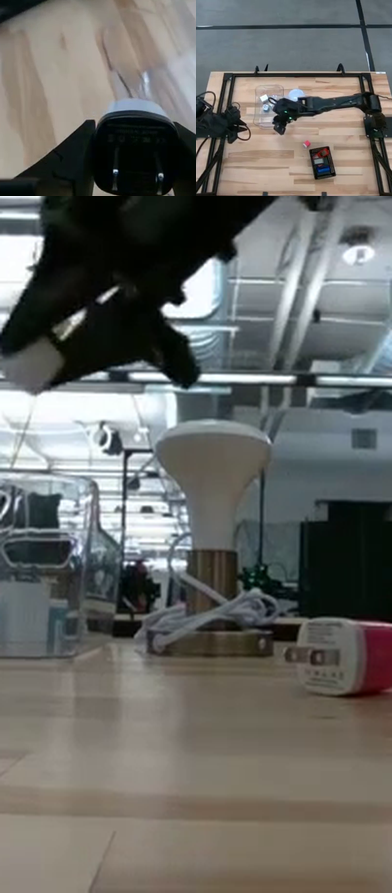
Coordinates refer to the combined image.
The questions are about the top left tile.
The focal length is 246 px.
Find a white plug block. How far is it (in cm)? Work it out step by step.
Location: (134, 144)
Opposite edges: (93, 145), (178, 151)
Size in pixels = √((178 - 93)² + (151 - 145)²) = 85 px
Actual size ≈ 3.0 cm
Depth = focal length · actual size / size in pixels = 246 · 3.0 / 85 = 8.7 cm
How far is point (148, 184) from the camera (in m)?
0.081
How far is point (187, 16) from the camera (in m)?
0.302
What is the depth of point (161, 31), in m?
0.307
